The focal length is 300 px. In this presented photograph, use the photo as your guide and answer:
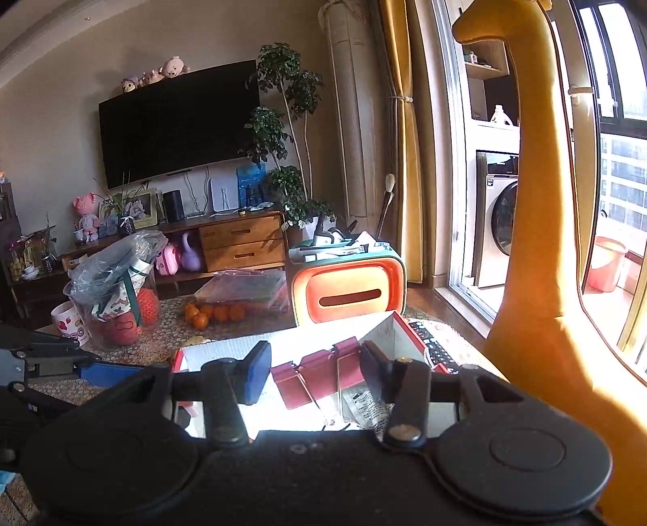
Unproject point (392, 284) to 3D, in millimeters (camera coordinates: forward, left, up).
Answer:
(477, -122, -13)

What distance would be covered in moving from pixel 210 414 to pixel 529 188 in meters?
0.600

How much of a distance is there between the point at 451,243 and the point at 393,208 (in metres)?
0.378

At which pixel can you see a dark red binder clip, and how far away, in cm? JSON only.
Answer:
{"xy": [313, 374], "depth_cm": 13.6}

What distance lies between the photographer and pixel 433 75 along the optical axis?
3.917 feet

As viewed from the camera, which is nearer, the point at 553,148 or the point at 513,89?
the point at 553,148

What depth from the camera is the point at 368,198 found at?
166.1 cm

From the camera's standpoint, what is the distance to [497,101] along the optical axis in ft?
5.598

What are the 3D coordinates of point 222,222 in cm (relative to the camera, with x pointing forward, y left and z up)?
(170.8, 55.6, 31.5)

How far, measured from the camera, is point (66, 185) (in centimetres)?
169.7

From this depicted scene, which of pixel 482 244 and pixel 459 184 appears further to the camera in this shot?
pixel 482 244

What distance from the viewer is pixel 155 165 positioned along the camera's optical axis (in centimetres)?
173.3

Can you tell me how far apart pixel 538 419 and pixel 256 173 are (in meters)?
2.051

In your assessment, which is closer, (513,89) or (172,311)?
(172,311)

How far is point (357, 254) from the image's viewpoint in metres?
0.463

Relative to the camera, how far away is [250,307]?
60.1 centimetres

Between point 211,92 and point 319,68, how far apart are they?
0.705 metres

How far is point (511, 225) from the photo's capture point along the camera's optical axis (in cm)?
153.8

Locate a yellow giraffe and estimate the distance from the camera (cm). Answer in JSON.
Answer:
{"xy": [534, 243], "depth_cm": 45.6}
